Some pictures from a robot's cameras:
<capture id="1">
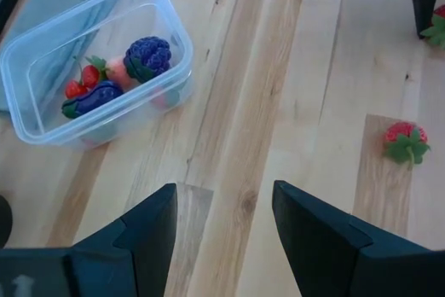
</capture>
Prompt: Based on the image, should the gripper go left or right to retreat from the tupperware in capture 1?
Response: Right.

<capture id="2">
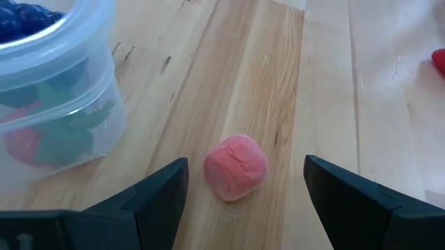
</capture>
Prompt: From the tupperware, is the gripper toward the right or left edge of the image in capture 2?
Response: Right.

